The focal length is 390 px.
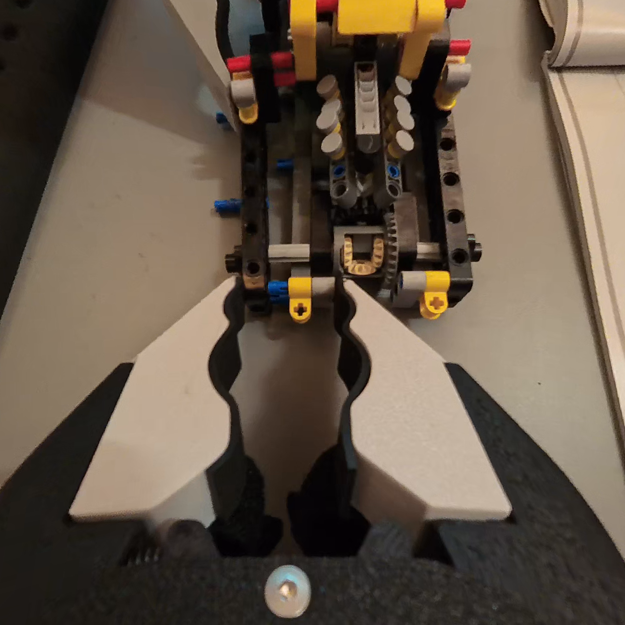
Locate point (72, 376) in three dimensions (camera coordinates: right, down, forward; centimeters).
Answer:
(-9.7, 2.6, 15.0)

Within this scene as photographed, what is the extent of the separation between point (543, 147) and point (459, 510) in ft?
0.601

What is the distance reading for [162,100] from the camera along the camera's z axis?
197 mm

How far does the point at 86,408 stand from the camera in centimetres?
7.9

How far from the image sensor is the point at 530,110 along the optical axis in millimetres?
194

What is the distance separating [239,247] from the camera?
5.88 inches

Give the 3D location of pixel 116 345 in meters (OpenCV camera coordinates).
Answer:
(-0.081, 0.014, 0.154)

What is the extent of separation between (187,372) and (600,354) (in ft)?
0.504

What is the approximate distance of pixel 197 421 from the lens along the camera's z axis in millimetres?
77

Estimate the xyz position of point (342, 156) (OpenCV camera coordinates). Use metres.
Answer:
(0.010, -0.056, 0.145)

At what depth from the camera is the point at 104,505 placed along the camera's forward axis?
61mm

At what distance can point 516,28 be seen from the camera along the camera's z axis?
0.695ft

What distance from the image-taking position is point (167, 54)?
207mm

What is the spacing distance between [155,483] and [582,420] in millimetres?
149

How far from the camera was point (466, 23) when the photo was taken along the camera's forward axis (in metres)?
0.213
